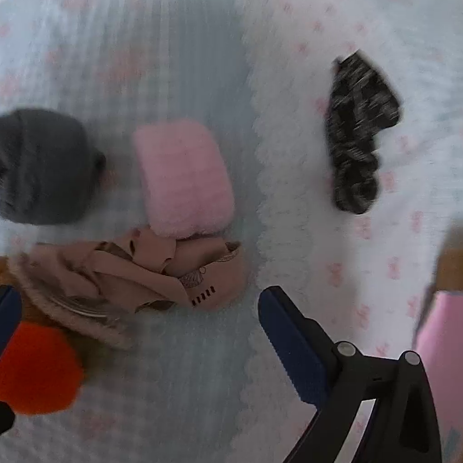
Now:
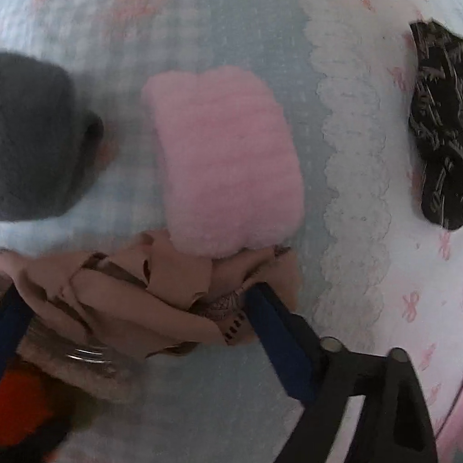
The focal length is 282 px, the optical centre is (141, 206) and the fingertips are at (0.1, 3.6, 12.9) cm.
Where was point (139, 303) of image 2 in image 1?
[131, 270]
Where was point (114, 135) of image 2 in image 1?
[114, 166]
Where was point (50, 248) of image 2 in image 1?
[70, 243]
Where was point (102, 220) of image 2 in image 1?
[107, 223]
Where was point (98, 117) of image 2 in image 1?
[102, 154]
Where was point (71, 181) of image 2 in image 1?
[86, 196]
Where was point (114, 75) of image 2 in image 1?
[112, 122]
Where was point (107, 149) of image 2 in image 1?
[109, 176]
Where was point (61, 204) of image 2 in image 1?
[80, 212]
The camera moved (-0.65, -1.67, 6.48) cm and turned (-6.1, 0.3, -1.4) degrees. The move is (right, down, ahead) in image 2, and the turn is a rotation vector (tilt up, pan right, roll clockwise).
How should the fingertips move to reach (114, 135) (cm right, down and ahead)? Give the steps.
In image 1: (114, 166)
Lens distortion: small
With the camera's turn undone = (114, 166) rotated by (6.1, -0.3, 1.4) degrees = (113, 134)
Disparity in x = 113 − 114 = -1 px, too small to triangulate
Depth ≈ 14.1 cm
Right of the camera = (x − centre x) × depth / focal length = (114 − 141) × 14.1 / 282 = -1.3 cm
Down from the camera = (y − centre y) × depth / focal length = (135 − 206) × 14.1 / 282 = -3.6 cm
From the fingertips = (right, down, depth) − fingertips = (-1.3, -3.6, 14.1) − (0.1, 3.6, 12.9) = (-1.4, -7.2, 1.2) cm
Would the fingertips close on that exact spot? no
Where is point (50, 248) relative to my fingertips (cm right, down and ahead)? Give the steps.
In image 1: (70, 243)
Lens distortion: small
With the camera's turn undone = (70, 243) rotated by (6.1, -0.3, 1.4) degrees = (68, 211)
Disparity in y = 211 − 248 = -37 px
Pixels from centre = 211 − 206 = 5 px
Depth = (focal length × move down − pixels from centre × move ahead) / disparity = (282 × (-1.67) − 5 × 6.48) / (-37) = (-470.94 − 32.4) / (-37) = -503.34 / (-37) = 13.6 cm
Right of the camera ≈ -4.6 cm
Down from the camera ≈ 2.1 cm
From the fingertips = (right, down, depth) − fingertips = (-4.6, 2.1, 13.6) − (0.1, 3.6, 12.9) = (-4.7, -1.5, 0.7) cm
Would the fingertips close on that exact spot? maybe
